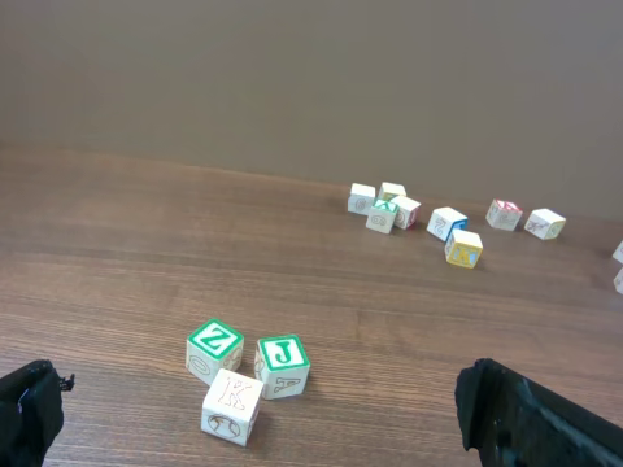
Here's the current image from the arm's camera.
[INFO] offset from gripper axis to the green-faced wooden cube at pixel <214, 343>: Left by 3.5cm / down by 12.3cm.
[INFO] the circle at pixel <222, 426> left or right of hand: Left.
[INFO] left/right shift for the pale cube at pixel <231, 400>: Left by 2.0cm.
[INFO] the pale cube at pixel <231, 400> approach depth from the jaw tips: 11.2cm.
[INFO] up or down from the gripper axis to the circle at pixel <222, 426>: Down.
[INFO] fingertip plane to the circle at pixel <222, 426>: 10.6cm.
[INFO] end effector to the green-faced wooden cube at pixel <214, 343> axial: 15.8cm.
